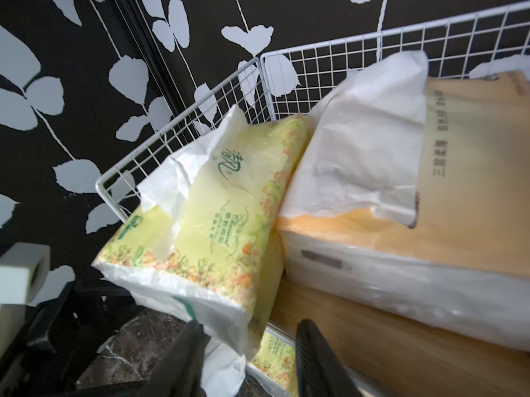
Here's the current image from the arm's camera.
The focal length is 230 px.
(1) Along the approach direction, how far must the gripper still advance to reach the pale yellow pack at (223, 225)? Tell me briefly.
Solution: Roughly 2.2 cm ahead of the tips.
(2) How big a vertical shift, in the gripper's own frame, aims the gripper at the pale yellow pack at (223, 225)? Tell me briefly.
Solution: Target offset 3.2 cm up.
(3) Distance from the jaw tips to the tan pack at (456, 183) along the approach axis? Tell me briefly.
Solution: The tan pack at (456, 183): 1.7 cm.
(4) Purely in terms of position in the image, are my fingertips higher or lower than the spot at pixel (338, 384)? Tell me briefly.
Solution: The fingertips are higher in the image.
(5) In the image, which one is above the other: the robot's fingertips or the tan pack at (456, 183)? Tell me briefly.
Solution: The tan pack at (456, 183) appears above the robot's fingertips in the image.
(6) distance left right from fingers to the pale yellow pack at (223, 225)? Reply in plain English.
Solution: Roughly 1.1 cm to the left for the pale yellow pack at (223, 225).
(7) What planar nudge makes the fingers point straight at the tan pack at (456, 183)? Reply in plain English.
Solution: 7.8 cm to the right and 5.3 cm up to line up with the tan pack at (456, 183).
